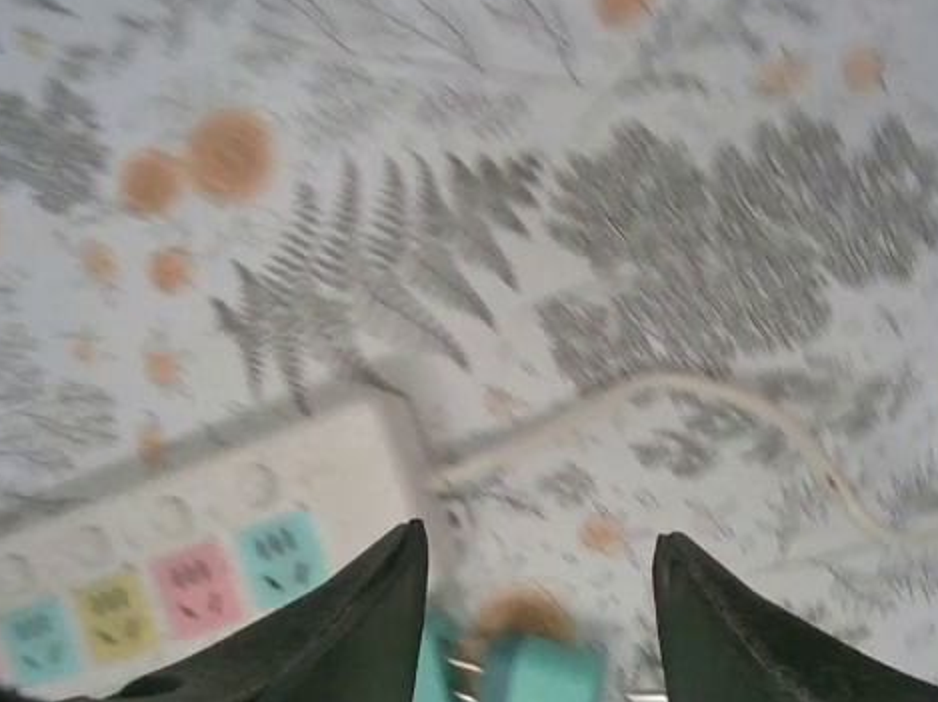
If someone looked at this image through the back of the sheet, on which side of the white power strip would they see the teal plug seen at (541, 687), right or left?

left

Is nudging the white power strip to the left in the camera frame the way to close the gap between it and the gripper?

no

